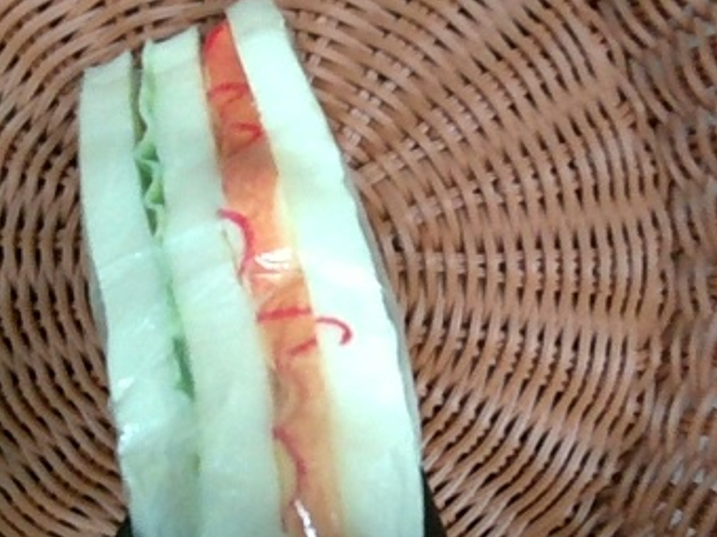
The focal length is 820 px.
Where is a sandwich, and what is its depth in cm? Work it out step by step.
Pixel: (247, 363)
Endpoints: (111, 389), (407, 358)
Size in pixels = √((407 - 111)² + (389 - 358)²) = 298 px
Real size ≈ 4.7 cm
Distance from the camera = focal length · real size / size in pixels = 820 · 4.7 / 298 = 12.9 cm
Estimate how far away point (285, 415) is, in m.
0.121
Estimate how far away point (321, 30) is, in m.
0.204
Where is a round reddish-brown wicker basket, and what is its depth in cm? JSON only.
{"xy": [646, 192], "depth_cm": 21.0}
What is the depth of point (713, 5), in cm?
18.1
